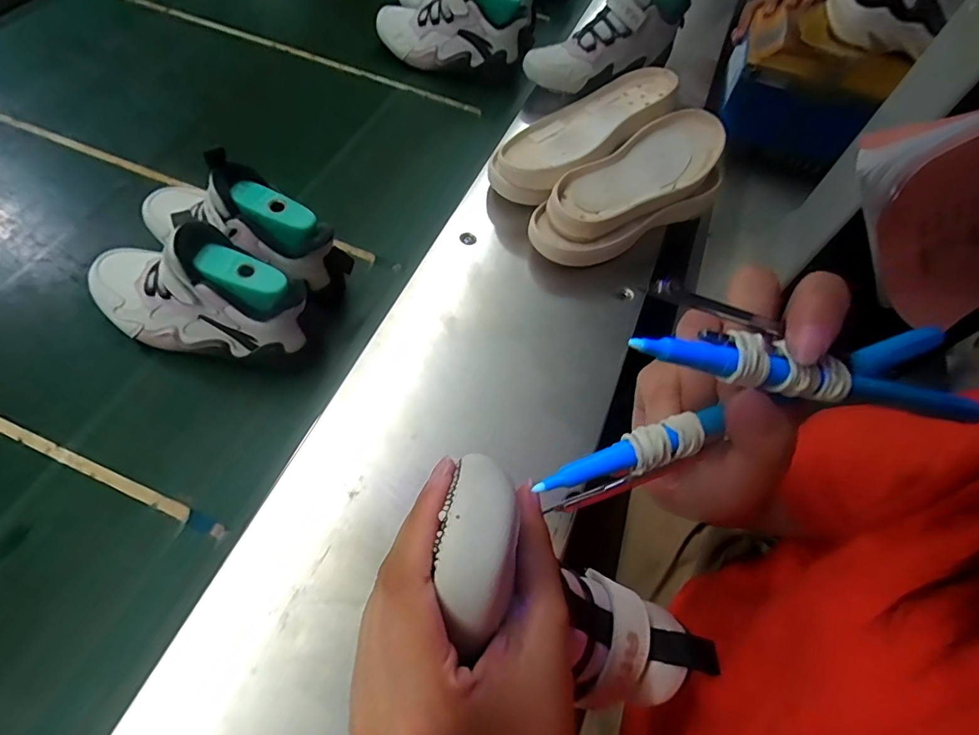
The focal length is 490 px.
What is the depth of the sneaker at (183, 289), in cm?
44.0
